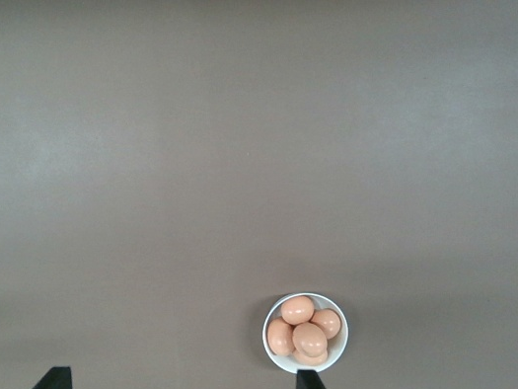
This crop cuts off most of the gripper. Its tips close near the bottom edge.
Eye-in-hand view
**Work out how far the brown egg seen at (279, 331) is from the camera's viewpoint. I need it in millimeters.**
The depth is 532 mm.

**Estimate how much forward motion is left before the fingertips come level with the bowl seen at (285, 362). I need it in millimeters.**
About 355 mm along the axis.

**Does the end effector have to travel left to line up with the brown egg seen at (279, 331)? Return a boolean.**
false

**What side-to-side motion aligns the claw with the bowl, in millimeters?**
117 mm to the right, approximately.

